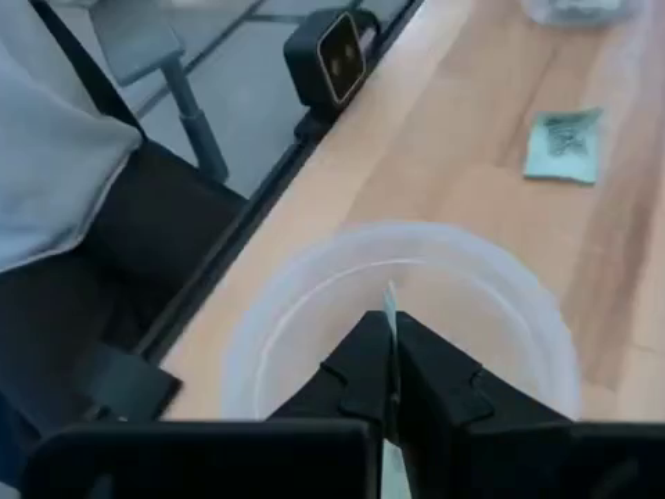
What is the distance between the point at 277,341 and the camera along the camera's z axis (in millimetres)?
161

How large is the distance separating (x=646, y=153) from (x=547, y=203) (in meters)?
0.06

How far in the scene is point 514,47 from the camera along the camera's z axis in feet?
0.97

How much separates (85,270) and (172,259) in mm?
122

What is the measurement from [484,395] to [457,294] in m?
0.10

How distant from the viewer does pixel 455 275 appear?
6.31 inches

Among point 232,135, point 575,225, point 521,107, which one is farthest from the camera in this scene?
point 232,135

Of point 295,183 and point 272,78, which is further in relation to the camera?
point 272,78

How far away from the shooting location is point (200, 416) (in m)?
0.20

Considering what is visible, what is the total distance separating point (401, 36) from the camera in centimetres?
34.0

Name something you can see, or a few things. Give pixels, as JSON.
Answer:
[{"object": "packet", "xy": [389, 304]}]

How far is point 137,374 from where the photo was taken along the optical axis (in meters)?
0.21

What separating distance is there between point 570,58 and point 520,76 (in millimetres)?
33

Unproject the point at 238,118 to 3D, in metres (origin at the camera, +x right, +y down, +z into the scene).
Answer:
(-0.364, -0.511, 1.758)

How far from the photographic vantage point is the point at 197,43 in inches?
88.64

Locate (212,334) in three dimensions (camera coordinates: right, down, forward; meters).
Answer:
(-0.059, 0.042, 0.223)

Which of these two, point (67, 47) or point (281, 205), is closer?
point (281, 205)

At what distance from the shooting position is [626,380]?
16.3 centimetres
